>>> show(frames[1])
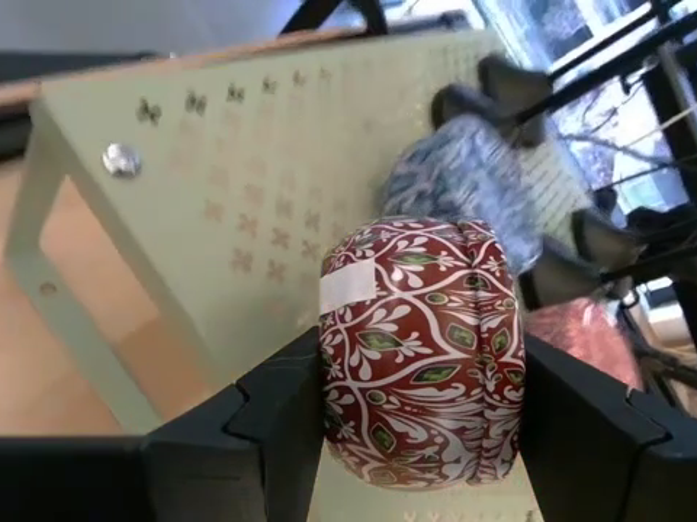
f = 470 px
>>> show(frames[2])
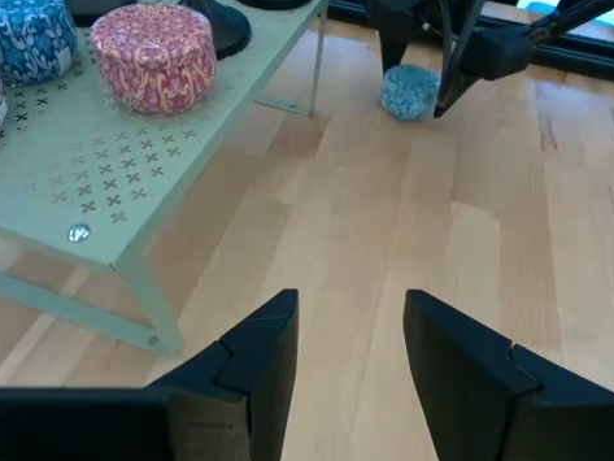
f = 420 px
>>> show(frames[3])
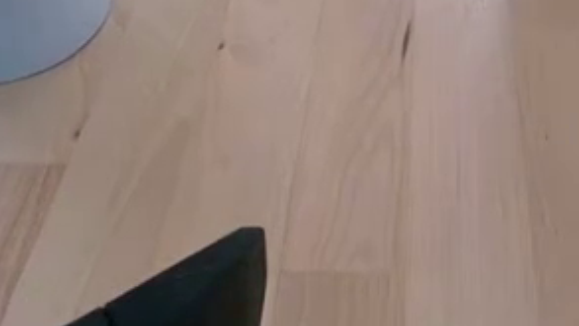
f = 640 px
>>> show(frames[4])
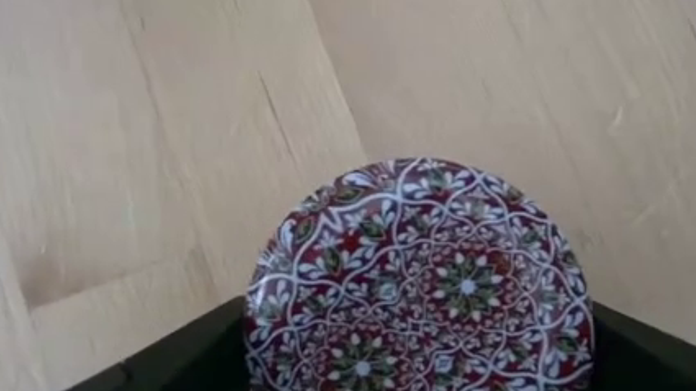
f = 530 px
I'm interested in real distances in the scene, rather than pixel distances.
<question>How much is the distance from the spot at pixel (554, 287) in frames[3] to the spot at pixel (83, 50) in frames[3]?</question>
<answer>238mm</answer>
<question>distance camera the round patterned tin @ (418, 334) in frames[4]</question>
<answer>89mm</answer>
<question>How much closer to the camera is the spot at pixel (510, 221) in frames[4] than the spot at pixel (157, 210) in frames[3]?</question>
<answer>171mm</answer>
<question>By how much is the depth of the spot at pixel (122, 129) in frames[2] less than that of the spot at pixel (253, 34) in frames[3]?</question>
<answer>88mm</answer>
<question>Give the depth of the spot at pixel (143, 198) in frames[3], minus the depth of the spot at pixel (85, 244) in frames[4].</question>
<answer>131mm</answer>
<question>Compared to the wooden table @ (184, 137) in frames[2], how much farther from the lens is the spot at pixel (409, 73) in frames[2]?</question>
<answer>233mm</answer>
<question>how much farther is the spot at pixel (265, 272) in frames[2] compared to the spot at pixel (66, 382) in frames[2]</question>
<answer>64mm</answer>
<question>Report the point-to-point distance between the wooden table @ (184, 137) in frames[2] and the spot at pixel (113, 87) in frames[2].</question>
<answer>45mm</answer>
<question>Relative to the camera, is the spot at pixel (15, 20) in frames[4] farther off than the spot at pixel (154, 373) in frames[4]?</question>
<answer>yes</answer>
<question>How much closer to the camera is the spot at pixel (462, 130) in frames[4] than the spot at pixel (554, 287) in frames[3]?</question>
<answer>89mm</answer>
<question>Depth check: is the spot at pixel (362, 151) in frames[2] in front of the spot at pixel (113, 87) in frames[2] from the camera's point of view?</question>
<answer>no</answer>
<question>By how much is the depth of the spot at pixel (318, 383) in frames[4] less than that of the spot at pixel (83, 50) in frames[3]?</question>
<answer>232mm</answer>
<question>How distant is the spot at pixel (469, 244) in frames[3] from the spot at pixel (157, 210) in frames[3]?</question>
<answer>122mm</answer>
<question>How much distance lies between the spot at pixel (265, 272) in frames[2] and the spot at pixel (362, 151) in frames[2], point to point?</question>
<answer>178mm</answer>
